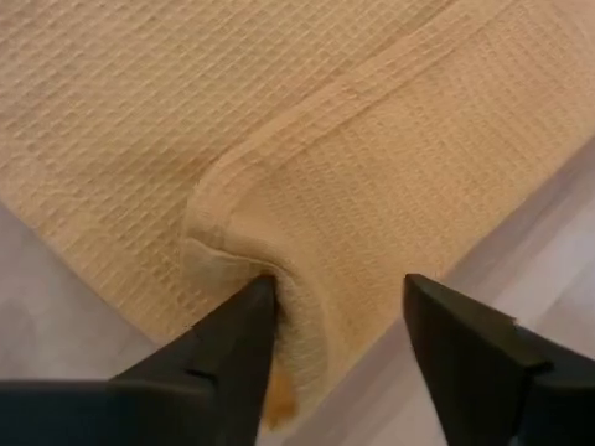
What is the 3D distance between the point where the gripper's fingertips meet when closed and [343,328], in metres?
0.020

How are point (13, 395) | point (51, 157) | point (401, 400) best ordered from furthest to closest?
1. point (401, 400)
2. point (51, 157)
3. point (13, 395)

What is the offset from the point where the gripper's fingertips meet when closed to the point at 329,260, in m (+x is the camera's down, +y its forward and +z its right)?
(-0.009, 0.015, -0.001)

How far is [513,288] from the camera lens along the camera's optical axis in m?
0.155

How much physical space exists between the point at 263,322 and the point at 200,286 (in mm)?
36

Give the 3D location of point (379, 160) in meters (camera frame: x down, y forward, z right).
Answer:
(-0.020, 0.127, 0.026)

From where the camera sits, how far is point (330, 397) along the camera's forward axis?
0.138 m

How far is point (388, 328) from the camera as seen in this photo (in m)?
0.140

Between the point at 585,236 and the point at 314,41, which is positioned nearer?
the point at 314,41

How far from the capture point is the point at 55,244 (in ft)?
0.357

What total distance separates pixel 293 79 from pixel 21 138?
77 mm

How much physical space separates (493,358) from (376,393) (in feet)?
0.288

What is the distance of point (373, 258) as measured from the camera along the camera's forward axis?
0.129 m

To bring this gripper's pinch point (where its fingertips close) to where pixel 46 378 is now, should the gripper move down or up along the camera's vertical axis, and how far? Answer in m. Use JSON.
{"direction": "down", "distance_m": 0.025}

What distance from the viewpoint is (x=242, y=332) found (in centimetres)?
7.1

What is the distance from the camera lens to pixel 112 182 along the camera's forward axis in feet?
0.367

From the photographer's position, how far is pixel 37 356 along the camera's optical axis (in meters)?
0.113

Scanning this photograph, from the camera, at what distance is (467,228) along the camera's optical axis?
0.447 ft

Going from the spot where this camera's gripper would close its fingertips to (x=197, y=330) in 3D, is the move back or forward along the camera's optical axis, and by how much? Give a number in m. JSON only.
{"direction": "back", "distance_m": 0.038}

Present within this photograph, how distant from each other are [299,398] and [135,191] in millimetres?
76

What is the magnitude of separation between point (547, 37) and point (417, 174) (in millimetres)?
69

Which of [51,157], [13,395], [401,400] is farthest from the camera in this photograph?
[401,400]

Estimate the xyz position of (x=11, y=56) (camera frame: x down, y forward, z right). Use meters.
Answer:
(-0.045, 0.107, -0.076)

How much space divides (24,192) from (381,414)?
0.135 meters

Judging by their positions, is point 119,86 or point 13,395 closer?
point 13,395

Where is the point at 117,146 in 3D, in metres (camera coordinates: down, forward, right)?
(-0.021, 0.111, -0.050)
